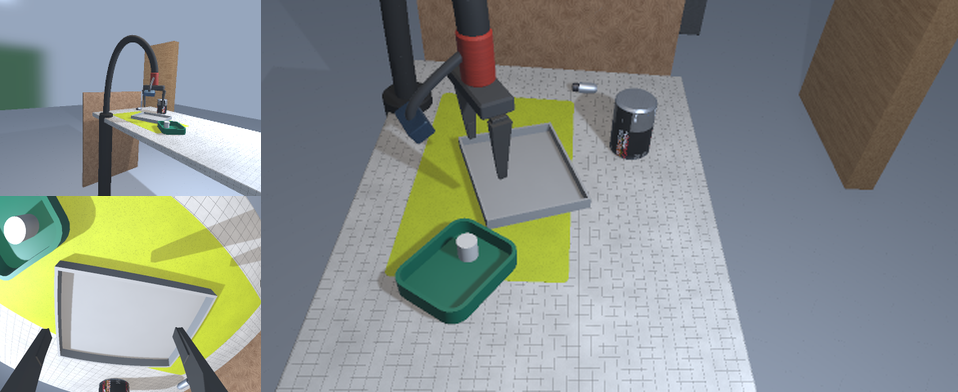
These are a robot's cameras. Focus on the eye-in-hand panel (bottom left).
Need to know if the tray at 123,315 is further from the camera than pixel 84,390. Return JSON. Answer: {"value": false}
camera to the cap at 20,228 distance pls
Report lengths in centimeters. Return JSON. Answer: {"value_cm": 11}
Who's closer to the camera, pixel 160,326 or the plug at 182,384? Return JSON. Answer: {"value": "pixel 160,326"}
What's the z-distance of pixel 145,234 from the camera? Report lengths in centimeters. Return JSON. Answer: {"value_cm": 16}
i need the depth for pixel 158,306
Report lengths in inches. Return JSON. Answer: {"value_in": 8}
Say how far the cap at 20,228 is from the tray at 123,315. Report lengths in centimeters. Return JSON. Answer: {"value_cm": 17}
